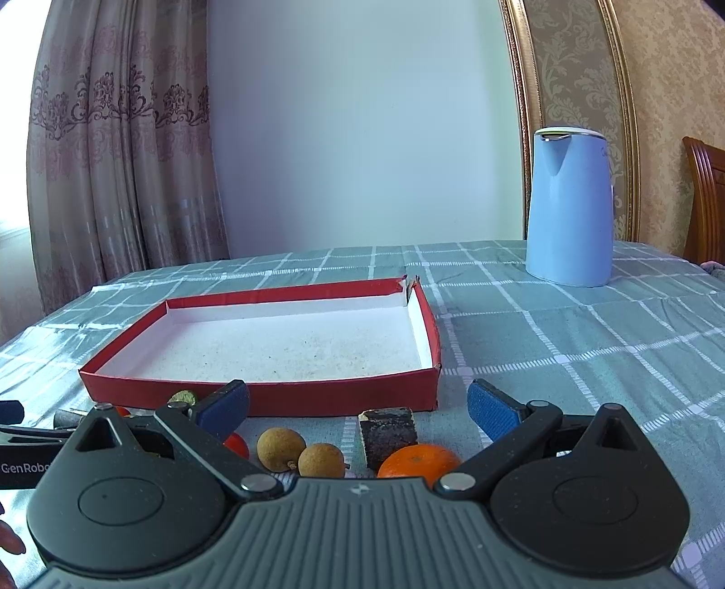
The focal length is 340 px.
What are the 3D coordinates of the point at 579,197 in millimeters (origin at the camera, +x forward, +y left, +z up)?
(383, -306, 147)

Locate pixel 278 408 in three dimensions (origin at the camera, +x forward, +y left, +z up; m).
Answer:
(0.222, 0.056, -0.073)

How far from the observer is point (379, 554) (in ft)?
0.13

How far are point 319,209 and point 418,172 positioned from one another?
0.40 m

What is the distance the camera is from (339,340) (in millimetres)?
334

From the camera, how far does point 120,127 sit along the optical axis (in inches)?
32.78

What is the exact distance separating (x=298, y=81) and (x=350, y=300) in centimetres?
111.6

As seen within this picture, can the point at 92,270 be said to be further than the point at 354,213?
No

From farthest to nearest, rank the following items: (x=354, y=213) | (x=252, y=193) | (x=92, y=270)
(x=252, y=193)
(x=354, y=213)
(x=92, y=270)

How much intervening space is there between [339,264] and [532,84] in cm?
81.0

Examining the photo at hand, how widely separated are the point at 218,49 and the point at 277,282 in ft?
4.36

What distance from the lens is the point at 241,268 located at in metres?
0.65

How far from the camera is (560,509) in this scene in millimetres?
43

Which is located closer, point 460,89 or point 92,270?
point 92,270

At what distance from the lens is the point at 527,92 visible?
2.524ft

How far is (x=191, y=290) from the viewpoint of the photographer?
54.3 centimetres

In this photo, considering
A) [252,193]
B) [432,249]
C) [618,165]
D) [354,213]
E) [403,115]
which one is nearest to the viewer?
[432,249]

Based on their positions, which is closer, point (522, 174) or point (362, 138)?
point (522, 174)

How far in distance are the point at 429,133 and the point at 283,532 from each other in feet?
3.88

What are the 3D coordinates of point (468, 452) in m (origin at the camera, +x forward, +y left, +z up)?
(0.183, -0.065, -0.090)

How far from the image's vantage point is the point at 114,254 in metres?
0.87

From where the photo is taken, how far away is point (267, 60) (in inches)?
42.45

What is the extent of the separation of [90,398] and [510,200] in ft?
3.85
